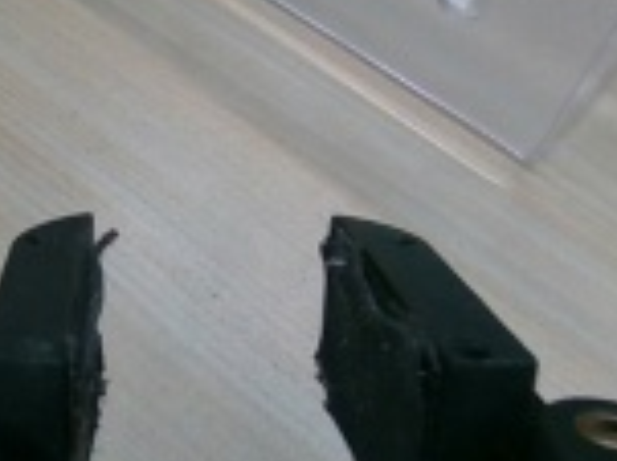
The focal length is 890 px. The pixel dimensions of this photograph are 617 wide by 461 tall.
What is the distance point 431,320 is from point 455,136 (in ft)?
0.42

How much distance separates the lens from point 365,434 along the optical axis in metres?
0.09

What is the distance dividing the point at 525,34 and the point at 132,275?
0.293ft

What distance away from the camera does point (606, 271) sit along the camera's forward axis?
0.641ft

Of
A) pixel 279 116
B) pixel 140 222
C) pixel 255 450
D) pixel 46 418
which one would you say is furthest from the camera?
pixel 279 116

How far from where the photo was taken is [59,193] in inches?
7.13

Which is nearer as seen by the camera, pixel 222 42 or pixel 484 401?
pixel 484 401

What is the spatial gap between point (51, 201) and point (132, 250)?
2.1 cm

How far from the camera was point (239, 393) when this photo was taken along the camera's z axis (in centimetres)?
16.5

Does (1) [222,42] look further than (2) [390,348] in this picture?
Yes

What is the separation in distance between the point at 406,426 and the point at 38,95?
14.0cm

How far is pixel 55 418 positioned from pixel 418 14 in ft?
0.47

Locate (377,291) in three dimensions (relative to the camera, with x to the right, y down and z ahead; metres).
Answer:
(0.006, 0.006, 0.092)

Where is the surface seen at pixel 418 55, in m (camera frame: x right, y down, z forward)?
(0.023, -0.039, 0.203)

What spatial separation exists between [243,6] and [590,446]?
16.6cm

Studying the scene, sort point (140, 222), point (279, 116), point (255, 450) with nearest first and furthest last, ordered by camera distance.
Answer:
1. point (255, 450)
2. point (140, 222)
3. point (279, 116)

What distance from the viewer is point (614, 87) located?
0.737ft

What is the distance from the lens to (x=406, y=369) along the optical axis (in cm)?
8.1

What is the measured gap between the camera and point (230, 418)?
0.16 meters

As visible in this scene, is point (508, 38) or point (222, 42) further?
point (222, 42)

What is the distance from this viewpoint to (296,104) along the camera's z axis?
20.5 cm

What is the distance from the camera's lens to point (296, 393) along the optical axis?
0.17m

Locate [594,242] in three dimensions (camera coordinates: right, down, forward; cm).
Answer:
(5.7, 0.3, 19.9)
